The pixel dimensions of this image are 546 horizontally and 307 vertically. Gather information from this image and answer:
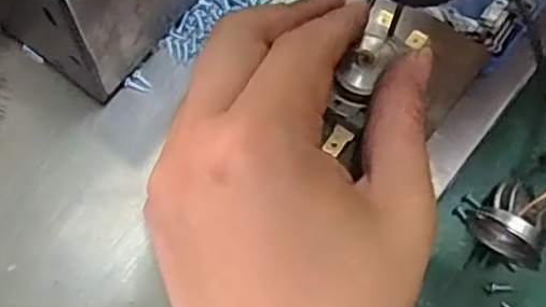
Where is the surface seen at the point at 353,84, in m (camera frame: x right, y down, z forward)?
(0.027, -0.023, 0.225)

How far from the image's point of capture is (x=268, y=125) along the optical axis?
177 millimetres

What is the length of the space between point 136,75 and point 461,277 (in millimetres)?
156

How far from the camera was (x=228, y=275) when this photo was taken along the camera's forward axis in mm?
184

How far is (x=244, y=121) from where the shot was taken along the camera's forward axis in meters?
0.178

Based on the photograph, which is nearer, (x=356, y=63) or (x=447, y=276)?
(x=356, y=63)

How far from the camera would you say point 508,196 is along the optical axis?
0.263 m

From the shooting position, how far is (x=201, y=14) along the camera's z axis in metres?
0.275

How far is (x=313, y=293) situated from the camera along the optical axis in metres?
0.181

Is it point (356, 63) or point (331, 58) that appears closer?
point (331, 58)

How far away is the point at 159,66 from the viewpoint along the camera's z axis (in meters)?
0.270

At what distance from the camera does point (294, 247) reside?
0.178 meters

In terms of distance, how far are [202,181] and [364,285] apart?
55 mm

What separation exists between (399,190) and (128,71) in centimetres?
12.4

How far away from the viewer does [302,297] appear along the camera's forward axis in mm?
179

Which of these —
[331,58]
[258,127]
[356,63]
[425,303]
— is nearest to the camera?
[258,127]

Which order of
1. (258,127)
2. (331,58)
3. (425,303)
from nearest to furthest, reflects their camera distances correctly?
(258,127)
(331,58)
(425,303)

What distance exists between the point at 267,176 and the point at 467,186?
13.4 cm

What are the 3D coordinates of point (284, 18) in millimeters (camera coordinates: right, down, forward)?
(3, -44, 215)

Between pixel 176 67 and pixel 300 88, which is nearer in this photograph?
pixel 300 88

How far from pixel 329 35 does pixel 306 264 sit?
0.073 metres

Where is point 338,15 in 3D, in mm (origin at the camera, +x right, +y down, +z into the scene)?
(21, -45, 217)

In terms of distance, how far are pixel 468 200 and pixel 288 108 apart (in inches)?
5.07
